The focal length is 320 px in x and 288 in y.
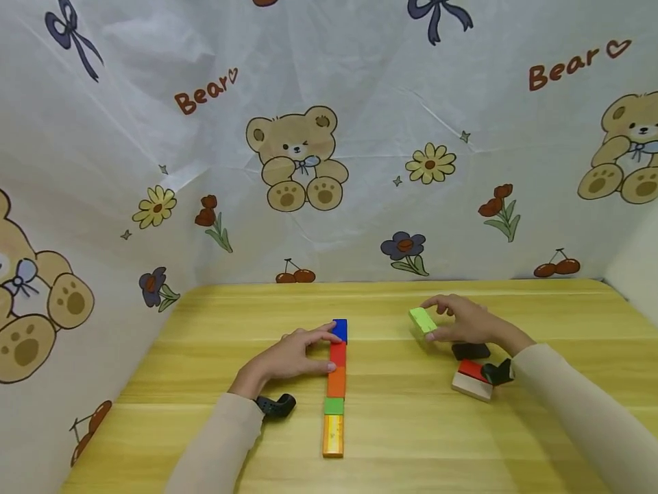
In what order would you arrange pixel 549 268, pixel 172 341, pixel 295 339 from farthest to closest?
1. pixel 549 268
2. pixel 172 341
3. pixel 295 339

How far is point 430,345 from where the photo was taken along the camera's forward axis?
0.614 meters

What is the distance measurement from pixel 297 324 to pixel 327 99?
1.556 feet

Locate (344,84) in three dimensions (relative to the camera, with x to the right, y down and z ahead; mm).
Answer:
(26, -300, 536)

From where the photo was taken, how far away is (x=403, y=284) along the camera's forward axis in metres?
0.769

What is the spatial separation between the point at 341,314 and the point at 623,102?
0.651 metres

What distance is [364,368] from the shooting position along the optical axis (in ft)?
1.902

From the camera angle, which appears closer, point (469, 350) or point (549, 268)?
point (469, 350)

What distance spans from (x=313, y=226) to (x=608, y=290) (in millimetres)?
678

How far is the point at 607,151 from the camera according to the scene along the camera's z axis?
579 millimetres

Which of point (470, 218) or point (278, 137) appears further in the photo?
point (470, 218)

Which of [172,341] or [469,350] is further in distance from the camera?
[172,341]

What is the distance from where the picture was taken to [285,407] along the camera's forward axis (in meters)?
0.507

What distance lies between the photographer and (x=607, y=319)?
1.965ft

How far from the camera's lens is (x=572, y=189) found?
0.627 metres

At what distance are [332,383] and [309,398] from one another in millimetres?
46

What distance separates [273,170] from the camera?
2.008 feet

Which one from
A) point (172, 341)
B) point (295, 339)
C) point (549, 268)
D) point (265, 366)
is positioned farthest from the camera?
point (549, 268)

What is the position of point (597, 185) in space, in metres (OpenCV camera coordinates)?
(0.527, -0.134, 0.621)

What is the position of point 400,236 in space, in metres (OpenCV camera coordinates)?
(0.157, -0.025, 0.699)

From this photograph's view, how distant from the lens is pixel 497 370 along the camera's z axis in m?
0.477

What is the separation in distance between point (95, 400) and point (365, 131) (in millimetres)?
650

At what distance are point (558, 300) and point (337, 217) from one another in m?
0.492
